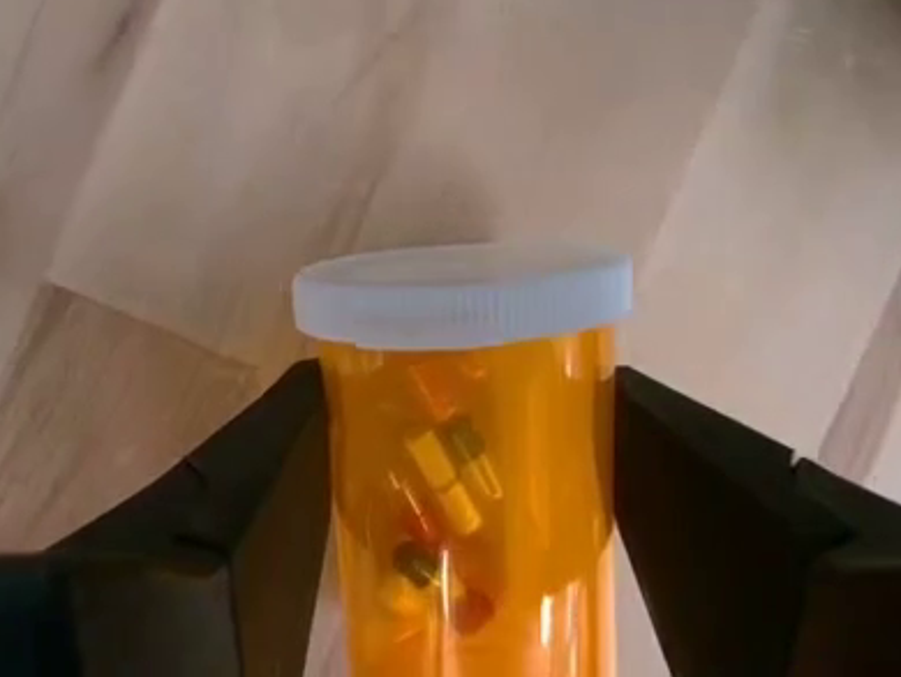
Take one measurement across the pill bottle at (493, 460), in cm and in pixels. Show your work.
Real size ≈ 3.5 cm
Opposite edges: (331, 460), (611, 460)
Apparent size = 611 - 331 = 280 px
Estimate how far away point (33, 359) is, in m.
0.119
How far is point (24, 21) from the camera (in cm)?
11.6
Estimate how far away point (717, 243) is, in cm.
12.7
